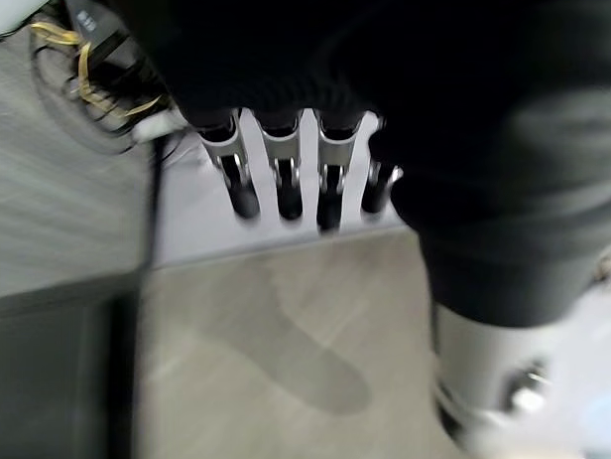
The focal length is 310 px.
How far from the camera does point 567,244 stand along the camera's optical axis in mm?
59

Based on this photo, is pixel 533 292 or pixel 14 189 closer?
pixel 533 292

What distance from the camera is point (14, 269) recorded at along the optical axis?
62.6 centimetres

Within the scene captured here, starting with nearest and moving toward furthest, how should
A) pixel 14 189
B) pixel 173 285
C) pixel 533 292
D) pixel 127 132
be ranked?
1. pixel 533 292
2. pixel 173 285
3. pixel 14 189
4. pixel 127 132

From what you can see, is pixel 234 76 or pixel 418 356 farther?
pixel 418 356

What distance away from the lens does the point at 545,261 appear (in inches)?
2.47

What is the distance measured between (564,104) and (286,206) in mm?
136

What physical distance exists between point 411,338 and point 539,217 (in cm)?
15.6

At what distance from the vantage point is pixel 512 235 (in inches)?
2.48

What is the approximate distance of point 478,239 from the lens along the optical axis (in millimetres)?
67

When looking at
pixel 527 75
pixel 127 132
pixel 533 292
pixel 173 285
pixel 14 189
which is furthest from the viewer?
pixel 127 132

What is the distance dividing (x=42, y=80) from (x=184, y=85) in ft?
2.985

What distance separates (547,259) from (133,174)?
1.014 m

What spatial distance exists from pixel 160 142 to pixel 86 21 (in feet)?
1.063

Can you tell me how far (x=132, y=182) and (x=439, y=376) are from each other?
3.189 ft

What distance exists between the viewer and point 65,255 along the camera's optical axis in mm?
717

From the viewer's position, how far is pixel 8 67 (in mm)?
671

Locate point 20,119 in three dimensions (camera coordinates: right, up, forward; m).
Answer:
(-0.601, 0.231, 0.680)

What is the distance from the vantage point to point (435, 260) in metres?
0.081

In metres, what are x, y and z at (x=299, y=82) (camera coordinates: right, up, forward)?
(-0.001, 0.031, 0.068)

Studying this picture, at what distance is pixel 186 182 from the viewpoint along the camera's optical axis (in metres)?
0.919

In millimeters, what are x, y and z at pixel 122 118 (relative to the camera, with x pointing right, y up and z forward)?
(-515, 310, 911)

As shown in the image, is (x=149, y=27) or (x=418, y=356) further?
(x=418, y=356)
